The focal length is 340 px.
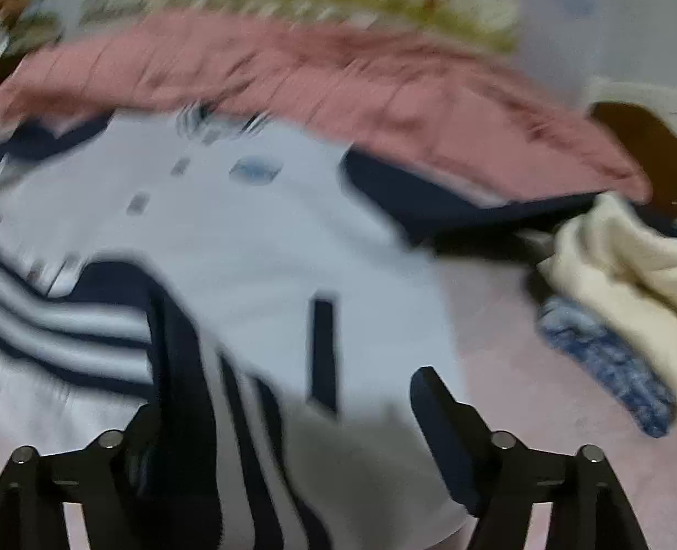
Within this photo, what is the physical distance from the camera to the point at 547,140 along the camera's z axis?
2.109ft

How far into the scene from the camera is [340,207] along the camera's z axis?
36.7 cm

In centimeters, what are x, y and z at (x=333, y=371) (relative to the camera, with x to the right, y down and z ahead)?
(-0.3, 5.7, 19.4)

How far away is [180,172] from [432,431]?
1.299 ft

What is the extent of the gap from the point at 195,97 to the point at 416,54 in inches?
20.11

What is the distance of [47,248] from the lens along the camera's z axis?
0.211 meters

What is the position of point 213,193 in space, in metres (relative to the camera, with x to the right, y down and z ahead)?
(-0.136, -0.090, 0.347)

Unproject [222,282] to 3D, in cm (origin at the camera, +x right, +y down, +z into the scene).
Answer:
(-8.4, 0.5, 23.7)

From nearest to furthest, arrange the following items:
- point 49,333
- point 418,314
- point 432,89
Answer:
point 49,333 < point 418,314 < point 432,89

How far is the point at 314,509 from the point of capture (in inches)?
4.67

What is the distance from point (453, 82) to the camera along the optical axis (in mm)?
548

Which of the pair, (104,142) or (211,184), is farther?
(104,142)

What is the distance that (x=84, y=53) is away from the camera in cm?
43.4

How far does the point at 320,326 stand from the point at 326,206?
0.596 feet

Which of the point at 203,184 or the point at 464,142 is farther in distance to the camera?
the point at 464,142

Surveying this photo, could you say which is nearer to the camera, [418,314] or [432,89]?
[418,314]

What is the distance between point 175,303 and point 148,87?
0.575 m

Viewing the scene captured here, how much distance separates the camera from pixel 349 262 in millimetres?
292

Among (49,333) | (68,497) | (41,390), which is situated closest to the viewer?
(68,497)

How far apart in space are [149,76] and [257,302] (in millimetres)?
597

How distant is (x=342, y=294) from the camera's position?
0.254 meters

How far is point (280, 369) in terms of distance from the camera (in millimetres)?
187

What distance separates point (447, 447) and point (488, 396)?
149mm
